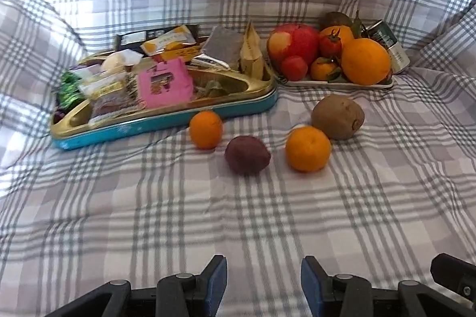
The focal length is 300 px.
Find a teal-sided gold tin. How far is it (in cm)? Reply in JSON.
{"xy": [166, 120], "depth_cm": 32.1}
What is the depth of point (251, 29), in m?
0.38
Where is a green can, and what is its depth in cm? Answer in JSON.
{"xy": [390, 41], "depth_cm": 43.1}
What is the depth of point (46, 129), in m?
0.32
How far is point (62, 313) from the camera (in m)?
0.07
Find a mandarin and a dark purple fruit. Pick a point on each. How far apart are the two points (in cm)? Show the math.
Mandarin: pixel (308, 148), depth ≈ 27.5 cm
Dark purple fruit: pixel (247, 155), depth ≈ 27.5 cm
Difference across the image ≈ 5.7 cm
Depth difference = 27.5 - 27.5 = 0.0 cm
Straight-line distance = sqrt(difference across the image^2 + depth difference^2) = sqrt(5.7^2 + 0.0^2) = 5.7 cm
